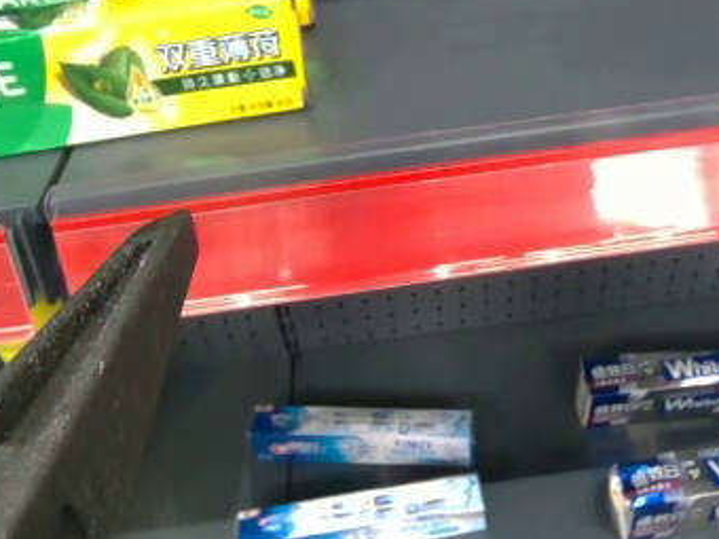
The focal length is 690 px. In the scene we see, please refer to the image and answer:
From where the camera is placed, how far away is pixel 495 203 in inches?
9.71

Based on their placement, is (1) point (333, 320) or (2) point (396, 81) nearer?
(2) point (396, 81)

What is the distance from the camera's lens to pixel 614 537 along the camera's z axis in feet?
1.722

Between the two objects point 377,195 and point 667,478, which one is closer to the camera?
point 377,195

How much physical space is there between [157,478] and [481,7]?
0.484m

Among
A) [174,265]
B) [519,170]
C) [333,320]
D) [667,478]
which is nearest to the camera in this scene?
[174,265]

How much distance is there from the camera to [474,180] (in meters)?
0.244

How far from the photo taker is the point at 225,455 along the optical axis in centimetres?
62.2

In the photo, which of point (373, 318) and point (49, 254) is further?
point (373, 318)

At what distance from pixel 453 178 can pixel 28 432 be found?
0.181 metres

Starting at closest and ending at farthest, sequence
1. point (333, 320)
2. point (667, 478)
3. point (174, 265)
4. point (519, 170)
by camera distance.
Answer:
1. point (174, 265)
2. point (519, 170)
3. point (667, 478)
4. point (333, 320)

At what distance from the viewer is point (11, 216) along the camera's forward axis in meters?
0.245

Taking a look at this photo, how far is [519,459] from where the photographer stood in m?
0.593

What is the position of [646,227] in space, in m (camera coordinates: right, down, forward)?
(0.106, -0.016, 0.249)

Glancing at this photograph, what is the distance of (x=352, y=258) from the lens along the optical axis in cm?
25.1

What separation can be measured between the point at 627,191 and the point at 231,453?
18.60 inches

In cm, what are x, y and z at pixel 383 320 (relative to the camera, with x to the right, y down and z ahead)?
(2.5, 5.0, 68.2)

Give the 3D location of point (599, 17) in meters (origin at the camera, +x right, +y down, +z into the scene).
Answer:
(0.111, -0.116, 0.311)

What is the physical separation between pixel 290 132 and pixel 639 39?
16.0 cm

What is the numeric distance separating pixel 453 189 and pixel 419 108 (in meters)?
0.047

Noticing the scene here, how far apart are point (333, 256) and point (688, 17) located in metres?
0.201

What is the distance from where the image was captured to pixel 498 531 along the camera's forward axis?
1.779 feet

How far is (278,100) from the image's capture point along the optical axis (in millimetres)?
278
